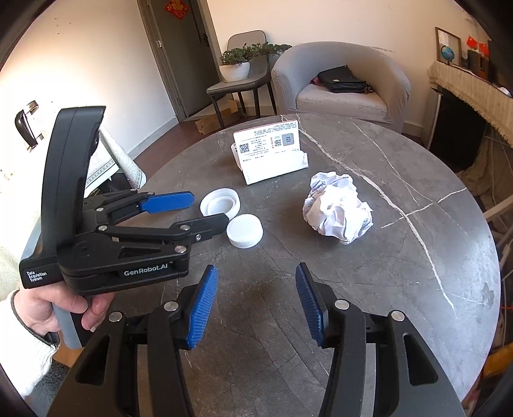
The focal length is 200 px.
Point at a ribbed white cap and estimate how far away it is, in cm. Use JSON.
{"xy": [245, 231], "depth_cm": 16.6}
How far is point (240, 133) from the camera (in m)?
0.20
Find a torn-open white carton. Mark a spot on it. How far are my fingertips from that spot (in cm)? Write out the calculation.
Where the fingertips would meet: at (257, 270), depth ≈ 12.9 cm
Torn-open white carton: at (273, 154), depth ≈ 22.5 cm
Forward = object depth - fingertip depth = 22.5 - 12.9 = 9.6 cm
Right of the fingertips ≈ 1.9 cm
Down from the fingertips ≈ -11.0 cm
Distance = √(forward² + right² + down²) = √(9.6² + 1.9² + (-11.0)²) = 14.7 cm
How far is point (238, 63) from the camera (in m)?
1.04
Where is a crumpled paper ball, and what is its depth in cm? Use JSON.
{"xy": [337, 208], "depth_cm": 13.3}
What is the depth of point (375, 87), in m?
0.82
